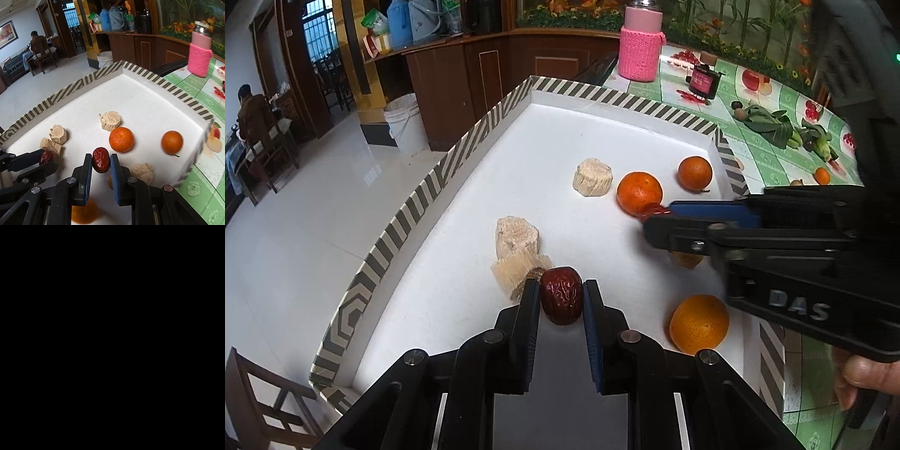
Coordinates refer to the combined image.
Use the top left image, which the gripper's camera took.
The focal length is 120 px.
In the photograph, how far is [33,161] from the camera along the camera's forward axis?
0.114 meters

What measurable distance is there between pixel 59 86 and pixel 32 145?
197.2 centimetres

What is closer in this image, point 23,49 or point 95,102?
point 95,102

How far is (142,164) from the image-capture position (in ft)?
0.392

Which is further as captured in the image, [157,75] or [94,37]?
[94,37]

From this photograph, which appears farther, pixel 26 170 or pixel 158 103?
pixel 158 103

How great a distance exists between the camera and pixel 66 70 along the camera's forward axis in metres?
2.378

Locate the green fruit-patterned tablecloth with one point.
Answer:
[221, 173]

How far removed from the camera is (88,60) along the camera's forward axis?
7.176 feet

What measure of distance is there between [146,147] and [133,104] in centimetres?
8.4

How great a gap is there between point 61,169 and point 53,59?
127.37 inches

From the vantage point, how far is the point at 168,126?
0.563ft

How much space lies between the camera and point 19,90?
223.4cm

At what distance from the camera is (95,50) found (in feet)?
6.007

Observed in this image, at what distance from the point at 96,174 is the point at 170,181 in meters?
0.095

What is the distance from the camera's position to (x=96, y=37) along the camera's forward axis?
1597mm

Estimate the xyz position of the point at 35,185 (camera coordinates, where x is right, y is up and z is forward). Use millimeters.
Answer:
(-81, -76, 87)

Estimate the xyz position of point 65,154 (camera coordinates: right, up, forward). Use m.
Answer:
(-0.066, -0.059, 0.150)

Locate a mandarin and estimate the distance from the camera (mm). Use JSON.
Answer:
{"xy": [121, 139], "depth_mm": 136}
